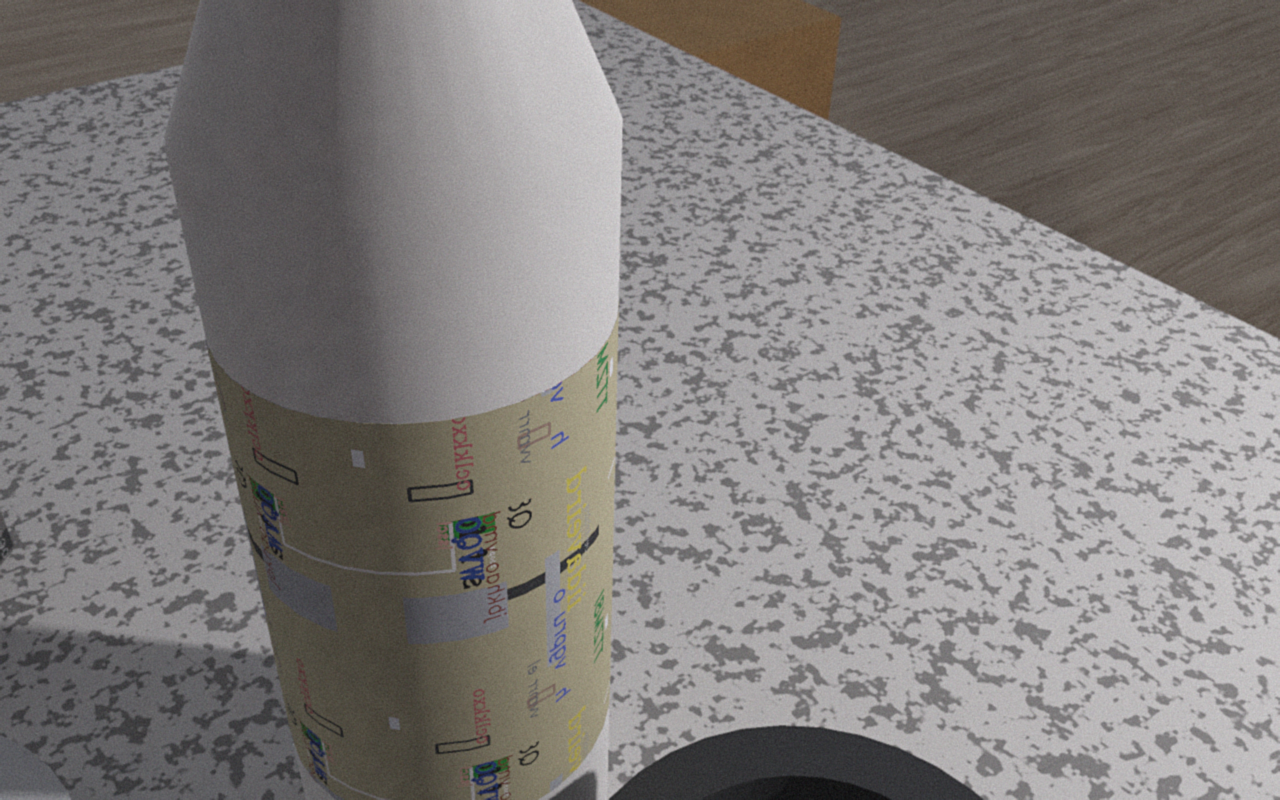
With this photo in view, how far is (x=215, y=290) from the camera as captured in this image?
0.197 metres

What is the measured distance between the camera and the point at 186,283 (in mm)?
516

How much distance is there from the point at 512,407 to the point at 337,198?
0.047 metres

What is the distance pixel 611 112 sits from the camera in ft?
0.669

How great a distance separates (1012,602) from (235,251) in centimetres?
27.5

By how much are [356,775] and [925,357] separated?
0.994 ft

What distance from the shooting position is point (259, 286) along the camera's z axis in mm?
189

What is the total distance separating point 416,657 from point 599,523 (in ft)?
0.143

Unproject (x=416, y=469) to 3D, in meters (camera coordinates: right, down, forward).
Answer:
(-0.037, 0.012, 0.205)

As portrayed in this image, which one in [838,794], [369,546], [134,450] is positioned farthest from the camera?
[134,450]

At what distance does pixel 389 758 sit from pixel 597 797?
0.220 ft

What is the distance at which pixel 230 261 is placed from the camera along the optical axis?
18.9cm

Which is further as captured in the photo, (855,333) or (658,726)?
(855,333)

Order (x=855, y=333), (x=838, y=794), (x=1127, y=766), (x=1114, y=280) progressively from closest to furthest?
(x=838, y=794), (x=1127, y=766), (x=855, y=333), (x=1114, y=280)

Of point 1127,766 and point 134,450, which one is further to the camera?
point 134,450

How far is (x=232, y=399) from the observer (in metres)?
0.212

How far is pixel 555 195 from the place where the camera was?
18.9 centimetres

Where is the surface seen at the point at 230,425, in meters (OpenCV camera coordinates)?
(-0.073, 0.005, 0.220)

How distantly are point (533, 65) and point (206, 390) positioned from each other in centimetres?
31.2

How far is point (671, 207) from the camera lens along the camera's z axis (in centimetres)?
58.4

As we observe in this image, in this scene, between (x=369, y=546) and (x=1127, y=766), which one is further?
(x=1127, y=766)

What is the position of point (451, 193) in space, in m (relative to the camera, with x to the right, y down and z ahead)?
(-0.028, -0.030, 0.179)

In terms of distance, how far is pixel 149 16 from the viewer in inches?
129.45
